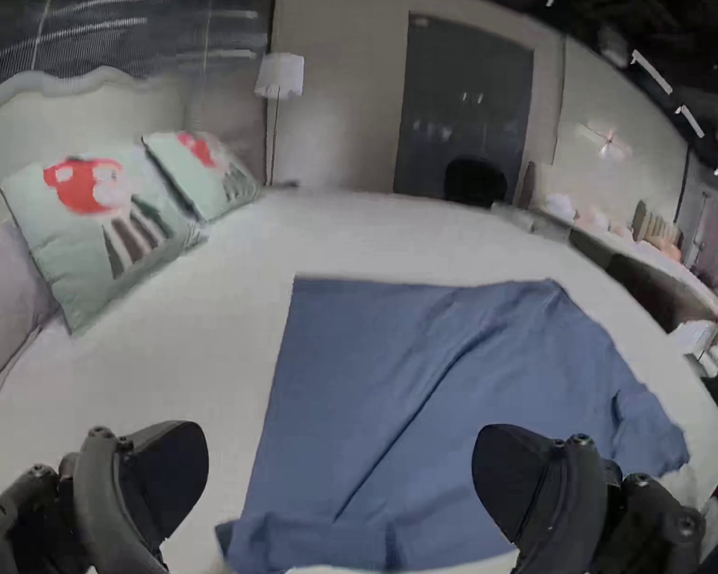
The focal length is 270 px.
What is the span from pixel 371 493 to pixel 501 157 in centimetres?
326.2

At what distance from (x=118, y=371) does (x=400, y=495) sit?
1.199 feet

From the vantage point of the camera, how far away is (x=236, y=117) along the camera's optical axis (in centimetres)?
174.9

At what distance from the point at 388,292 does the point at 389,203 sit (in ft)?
2.448

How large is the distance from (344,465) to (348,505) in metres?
0.039

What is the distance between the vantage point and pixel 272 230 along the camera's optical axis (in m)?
0.698

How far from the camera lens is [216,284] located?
43.8 cm

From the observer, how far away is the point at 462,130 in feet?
7.836

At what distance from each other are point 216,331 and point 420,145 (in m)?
2.792

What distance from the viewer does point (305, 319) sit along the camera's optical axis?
379 mm

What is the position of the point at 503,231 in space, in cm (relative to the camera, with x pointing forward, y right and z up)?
(96.7, 58.2, 22.8)

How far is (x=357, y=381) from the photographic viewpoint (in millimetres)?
293

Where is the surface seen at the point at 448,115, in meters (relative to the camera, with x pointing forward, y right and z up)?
(2.315, 0.945, 1.791)

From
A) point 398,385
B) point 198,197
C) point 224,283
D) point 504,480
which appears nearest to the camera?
point 504,480

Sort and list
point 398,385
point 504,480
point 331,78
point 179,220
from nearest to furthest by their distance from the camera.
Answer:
point 504,480 → point 398,385 → point 179,220 → point 331,78

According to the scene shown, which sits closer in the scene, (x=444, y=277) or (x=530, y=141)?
(x=444, y=277)

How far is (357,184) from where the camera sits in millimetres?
2698

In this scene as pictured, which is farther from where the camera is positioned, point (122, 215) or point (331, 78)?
point (331, 78)

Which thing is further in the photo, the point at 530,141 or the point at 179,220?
the point at 530,141

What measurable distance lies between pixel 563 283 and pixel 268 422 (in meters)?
0.781

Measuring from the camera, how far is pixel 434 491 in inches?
7.32

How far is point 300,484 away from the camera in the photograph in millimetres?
182

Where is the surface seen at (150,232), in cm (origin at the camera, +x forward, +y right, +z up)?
(42.8, -42.3, 11.9)
